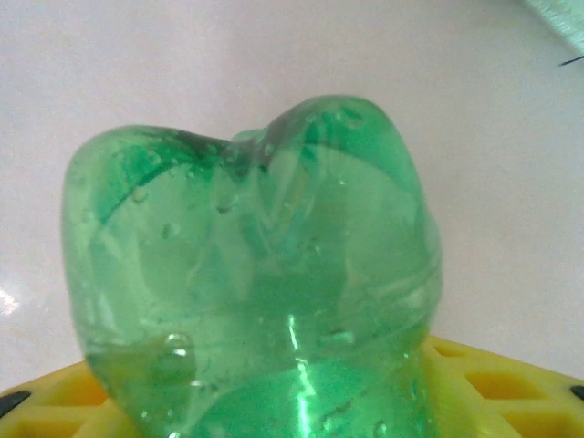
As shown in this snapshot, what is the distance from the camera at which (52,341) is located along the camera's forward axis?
112 mm

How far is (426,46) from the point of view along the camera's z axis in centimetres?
11.3

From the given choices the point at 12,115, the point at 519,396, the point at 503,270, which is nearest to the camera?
the point at 519,396

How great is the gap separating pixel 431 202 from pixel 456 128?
0.03m

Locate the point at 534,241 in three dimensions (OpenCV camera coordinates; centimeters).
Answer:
(8.5, 0.8, 12.5)

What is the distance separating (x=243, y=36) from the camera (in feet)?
0.35

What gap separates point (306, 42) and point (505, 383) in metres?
0.10

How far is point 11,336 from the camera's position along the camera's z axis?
111 mm

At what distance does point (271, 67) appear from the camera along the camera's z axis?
0.359 feet

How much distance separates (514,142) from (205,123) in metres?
0.10

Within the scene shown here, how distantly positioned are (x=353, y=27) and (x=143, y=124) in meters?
0.07

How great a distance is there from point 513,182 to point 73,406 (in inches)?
5.35

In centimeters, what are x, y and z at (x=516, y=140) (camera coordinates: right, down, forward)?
(7.6, -2.6, 12.0)

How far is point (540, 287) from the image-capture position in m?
0.13

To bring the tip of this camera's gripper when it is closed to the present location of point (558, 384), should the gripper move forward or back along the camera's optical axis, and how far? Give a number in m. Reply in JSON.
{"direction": "back", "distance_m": 0.030}

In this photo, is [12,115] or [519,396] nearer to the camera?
[519,396]

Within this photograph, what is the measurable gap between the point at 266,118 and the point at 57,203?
6.9cm

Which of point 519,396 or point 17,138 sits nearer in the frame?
point 519,396

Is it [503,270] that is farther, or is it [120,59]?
[503,270]

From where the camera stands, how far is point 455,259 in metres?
0.12

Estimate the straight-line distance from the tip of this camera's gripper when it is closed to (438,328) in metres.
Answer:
0.06

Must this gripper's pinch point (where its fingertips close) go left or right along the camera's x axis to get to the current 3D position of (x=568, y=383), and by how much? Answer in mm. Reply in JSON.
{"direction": "right", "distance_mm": 48}

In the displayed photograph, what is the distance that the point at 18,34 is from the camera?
0.10m

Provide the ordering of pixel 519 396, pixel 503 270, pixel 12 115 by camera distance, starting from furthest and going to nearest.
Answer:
pixel 503 270 → pixel 12 115 → pixel 519 396

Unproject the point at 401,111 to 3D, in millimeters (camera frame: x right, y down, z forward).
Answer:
(35, -34, 115)

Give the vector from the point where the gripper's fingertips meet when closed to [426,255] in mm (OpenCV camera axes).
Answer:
(43, -22, 25)

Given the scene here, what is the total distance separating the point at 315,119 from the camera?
0.11 meters
